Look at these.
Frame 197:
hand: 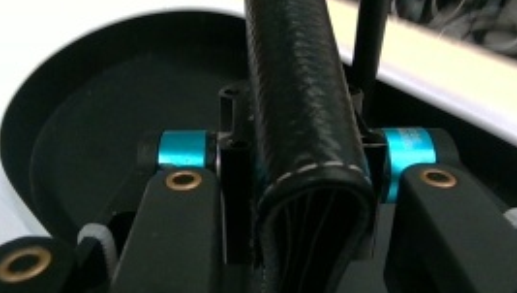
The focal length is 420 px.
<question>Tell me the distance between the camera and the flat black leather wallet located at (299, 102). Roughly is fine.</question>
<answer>8 centimetres.</answer>
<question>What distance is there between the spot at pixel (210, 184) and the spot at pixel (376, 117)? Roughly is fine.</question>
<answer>15 centimetres.</answer>
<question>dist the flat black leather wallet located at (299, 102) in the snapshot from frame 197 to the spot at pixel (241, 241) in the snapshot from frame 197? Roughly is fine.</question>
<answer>3 centimetres.</answer>
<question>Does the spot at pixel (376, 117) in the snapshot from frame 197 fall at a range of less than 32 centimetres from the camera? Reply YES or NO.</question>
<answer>YES.</answer>
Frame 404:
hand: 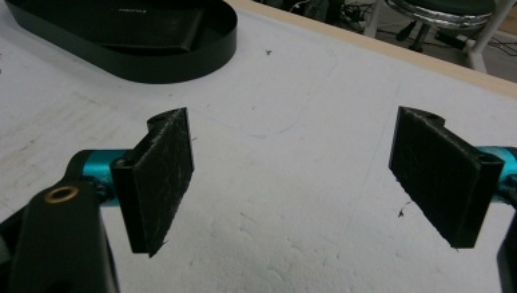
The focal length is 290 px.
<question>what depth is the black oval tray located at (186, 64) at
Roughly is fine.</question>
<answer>27 centimetres.</answer>
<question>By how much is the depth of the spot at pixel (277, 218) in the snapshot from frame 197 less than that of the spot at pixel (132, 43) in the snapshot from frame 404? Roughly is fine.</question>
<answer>21 centimetres.</answer>
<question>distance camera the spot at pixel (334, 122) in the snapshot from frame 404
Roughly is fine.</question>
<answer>25 centimetres.</answer>
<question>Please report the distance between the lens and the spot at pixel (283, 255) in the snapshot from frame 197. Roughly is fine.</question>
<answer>9 centimetres.</answer>
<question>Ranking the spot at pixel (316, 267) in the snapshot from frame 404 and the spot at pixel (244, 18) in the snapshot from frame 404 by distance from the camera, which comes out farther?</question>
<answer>The spot at pixel (244, 18) in the snapshot from frame 404.</answer>
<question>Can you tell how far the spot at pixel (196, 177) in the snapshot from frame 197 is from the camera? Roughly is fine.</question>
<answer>8 centimetres.</answer>
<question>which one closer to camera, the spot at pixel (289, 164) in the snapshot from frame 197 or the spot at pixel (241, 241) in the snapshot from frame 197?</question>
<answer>The spot at pixel (289, 164) in the snapshot from frame 197.</answer>
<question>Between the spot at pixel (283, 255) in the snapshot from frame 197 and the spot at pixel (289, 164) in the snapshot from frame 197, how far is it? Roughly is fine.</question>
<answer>2 centimetres.</answer>
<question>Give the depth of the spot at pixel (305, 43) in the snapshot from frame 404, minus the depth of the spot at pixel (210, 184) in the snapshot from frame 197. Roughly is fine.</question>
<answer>27 centimetres.</answer>
